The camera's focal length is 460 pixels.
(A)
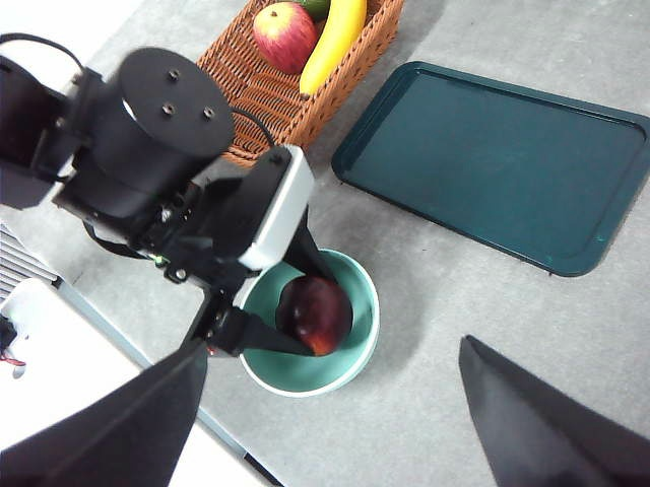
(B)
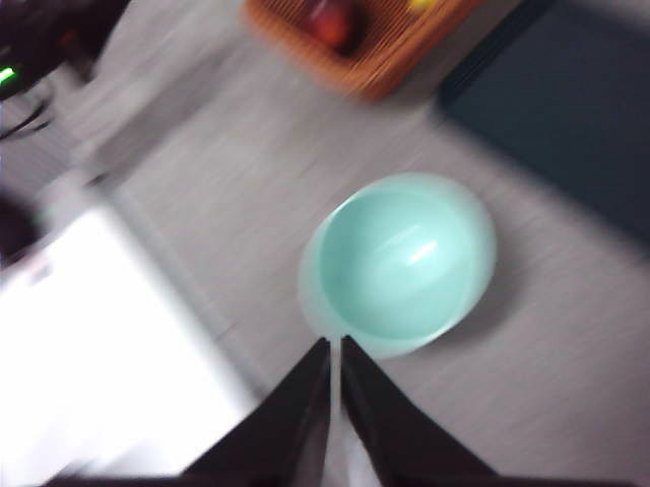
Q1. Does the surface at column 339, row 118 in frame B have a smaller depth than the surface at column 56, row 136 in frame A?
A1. no

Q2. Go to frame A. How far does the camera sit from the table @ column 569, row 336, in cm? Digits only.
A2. 34.0

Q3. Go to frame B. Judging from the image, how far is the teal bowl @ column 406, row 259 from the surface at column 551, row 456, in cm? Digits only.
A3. 16.0

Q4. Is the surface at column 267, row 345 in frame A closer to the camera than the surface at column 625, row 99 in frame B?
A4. yes

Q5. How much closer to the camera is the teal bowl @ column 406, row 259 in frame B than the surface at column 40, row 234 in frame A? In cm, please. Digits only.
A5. 23.2

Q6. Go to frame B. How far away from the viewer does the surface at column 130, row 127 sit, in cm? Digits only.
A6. 51.9

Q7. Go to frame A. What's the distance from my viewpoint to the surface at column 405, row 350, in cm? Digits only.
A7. 37.4

